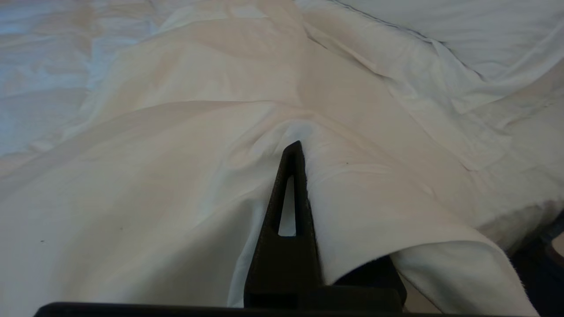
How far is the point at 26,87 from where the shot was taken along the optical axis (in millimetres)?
432

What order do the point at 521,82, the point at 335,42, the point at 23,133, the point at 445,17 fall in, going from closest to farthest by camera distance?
1. the point at 23,133
2. the point at 521,82
3. the point at 445,17
4. the point at 335,42

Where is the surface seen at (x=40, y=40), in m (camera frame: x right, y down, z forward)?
(-0.412, -0.208, 0.487)

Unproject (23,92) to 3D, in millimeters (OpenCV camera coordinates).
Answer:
(-388, -104, 428)

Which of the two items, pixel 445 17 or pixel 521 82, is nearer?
pixel 521 82

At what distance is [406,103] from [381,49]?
16.6 cm

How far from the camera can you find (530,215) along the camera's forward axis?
459mm

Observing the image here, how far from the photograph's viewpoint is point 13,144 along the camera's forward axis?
1.258 feet

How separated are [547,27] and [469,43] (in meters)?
0.104

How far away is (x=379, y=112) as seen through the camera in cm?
56.5

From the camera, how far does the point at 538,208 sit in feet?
1.509

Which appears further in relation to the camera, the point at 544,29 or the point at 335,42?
the point at 335,42

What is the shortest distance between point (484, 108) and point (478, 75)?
0.061 metres

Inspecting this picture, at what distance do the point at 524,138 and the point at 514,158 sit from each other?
0.060 metres

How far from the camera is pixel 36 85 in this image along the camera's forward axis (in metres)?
0.438

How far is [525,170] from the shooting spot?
1.540 feet

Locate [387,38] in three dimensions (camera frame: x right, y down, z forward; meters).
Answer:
(0.246, -0.290, 0.666)

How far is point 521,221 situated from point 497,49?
29.0cm

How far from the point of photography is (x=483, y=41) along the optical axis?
0.504 metres

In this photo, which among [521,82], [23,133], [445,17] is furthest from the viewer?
[445,17]

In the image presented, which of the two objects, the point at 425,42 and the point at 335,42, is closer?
the point at 425,42

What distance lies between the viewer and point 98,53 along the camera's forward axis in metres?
0.504

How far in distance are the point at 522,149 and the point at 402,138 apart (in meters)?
0.205
